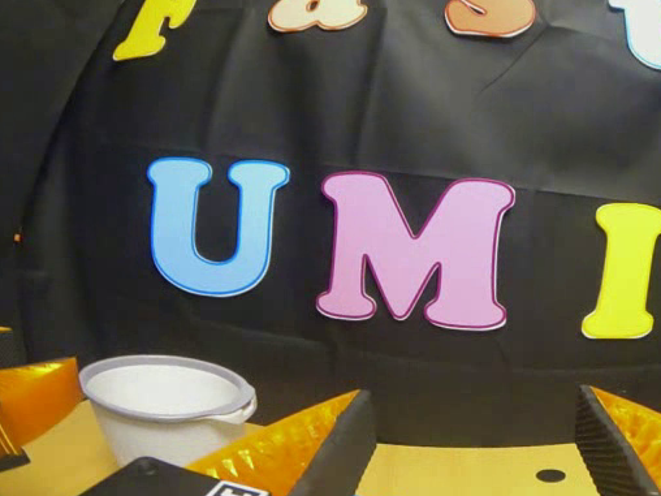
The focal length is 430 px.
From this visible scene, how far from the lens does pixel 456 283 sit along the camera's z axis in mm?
671

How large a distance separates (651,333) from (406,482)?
55.1 cm

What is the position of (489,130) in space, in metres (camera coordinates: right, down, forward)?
(0.275, -0.238, 0.671)

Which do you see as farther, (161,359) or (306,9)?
(306,9)

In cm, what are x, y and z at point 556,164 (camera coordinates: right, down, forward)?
(39.3, -16.8, 64.2)

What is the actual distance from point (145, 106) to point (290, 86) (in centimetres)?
34.2

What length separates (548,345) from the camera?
64.6cm

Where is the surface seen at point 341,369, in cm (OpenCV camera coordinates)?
(0.8, 24.5, 72.6)

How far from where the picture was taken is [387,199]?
2.297 feet

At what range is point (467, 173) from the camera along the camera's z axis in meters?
0.67

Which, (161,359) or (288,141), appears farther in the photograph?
(288,141)

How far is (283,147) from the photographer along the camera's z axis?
0.75 meters

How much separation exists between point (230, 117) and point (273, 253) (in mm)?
306

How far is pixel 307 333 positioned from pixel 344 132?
0.41 metres

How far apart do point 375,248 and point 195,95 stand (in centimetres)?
51.3

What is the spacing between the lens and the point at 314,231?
734 mm

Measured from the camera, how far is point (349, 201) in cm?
71.4

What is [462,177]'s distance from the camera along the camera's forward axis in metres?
0.67

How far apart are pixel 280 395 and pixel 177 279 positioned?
12.12 inches

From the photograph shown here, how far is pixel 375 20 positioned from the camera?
2.409 ft
